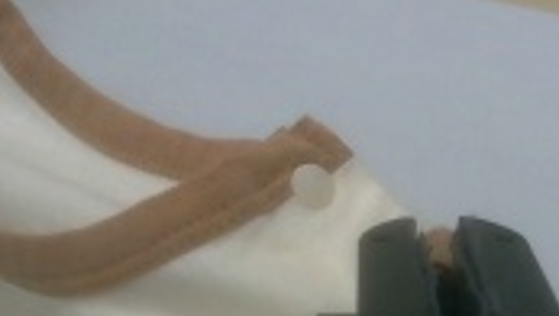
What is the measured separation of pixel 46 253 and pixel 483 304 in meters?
0.120

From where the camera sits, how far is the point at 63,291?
0.554 feet

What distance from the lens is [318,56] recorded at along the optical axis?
364mm

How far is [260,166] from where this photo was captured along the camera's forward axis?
132mm

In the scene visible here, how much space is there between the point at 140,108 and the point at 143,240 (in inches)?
8.23

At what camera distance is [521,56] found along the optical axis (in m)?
0.337

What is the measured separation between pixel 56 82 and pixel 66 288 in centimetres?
5.4

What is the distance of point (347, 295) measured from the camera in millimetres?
134

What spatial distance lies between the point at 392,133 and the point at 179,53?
5.47 inches

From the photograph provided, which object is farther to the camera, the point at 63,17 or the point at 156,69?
the point at 63,17

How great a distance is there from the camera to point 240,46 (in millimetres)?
384

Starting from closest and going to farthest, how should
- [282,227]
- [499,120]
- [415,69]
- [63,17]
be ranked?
[282,227]
[499,120]
[415,69]
[63,17]

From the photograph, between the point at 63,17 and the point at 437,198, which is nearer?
the point at 437,198

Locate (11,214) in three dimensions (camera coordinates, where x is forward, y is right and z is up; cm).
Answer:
(17.7, -6.3, -1.4)

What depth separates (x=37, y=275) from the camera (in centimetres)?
17.4

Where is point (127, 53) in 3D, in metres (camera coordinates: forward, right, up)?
(0.394, -0.078, 0.054)

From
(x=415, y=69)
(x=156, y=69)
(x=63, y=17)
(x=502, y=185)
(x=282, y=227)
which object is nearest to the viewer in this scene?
(x=282, y=227)

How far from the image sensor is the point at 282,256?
0.132m

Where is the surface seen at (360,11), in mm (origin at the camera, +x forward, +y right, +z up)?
(398, 46, 81)

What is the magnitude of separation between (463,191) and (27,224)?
0.515ft

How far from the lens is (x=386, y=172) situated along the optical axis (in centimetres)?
27.9

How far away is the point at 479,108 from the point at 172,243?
0.668ft
